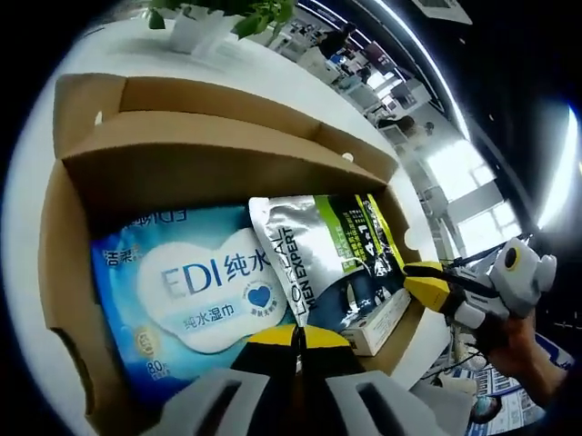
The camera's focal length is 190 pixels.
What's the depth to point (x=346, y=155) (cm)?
I'd say 25.7 cm.
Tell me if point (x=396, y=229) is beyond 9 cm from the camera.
yep
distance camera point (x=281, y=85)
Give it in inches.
That's 14.9 in.
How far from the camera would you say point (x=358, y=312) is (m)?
Close to 0.152 m.
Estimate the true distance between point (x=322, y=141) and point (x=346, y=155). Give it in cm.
It's about 5.2 cm.
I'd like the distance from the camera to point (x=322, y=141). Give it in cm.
28.0 cm, roughly.
